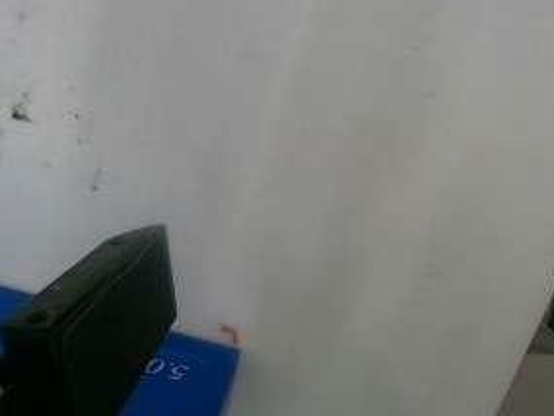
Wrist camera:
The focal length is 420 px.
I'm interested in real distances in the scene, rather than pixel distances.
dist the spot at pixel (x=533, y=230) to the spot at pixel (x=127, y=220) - 18.7 cm
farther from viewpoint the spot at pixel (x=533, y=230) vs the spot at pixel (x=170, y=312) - The spot at pixel (x=533, y=230)
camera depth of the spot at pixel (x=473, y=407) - 21.0 cm
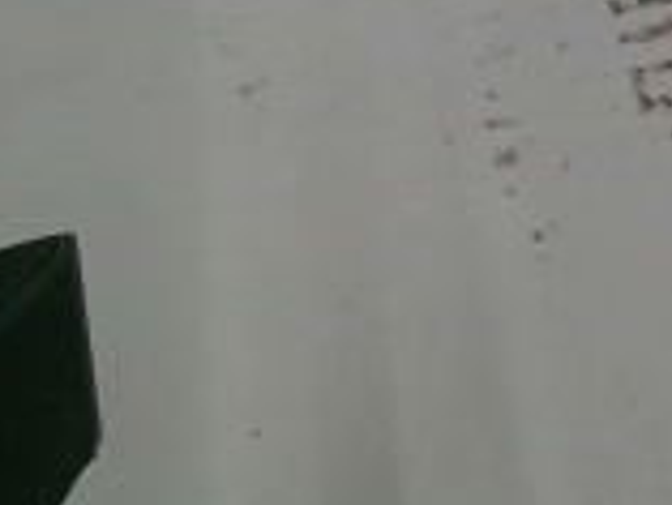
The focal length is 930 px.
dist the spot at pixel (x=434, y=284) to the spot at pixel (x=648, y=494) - 6.8 cm
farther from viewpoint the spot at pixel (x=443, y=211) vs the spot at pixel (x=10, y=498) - The spot at pixel (x=443, y=211)
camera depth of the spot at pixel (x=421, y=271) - 22.3 cm
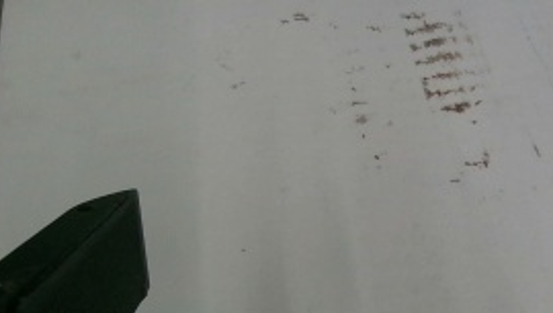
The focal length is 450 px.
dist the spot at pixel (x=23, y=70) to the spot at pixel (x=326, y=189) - 16.9 cm
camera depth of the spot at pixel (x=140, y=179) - 21.9 cm
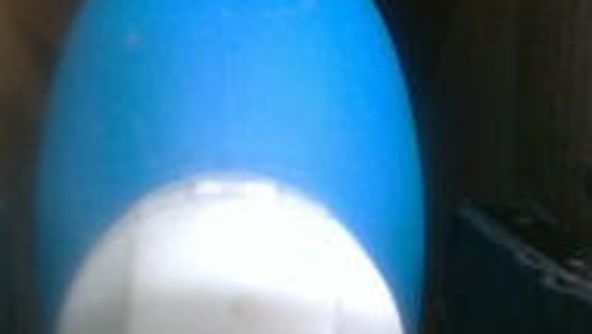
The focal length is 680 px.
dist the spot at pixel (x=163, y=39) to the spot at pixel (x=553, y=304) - 5.0 cm
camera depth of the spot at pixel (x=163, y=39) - 7.0 cm
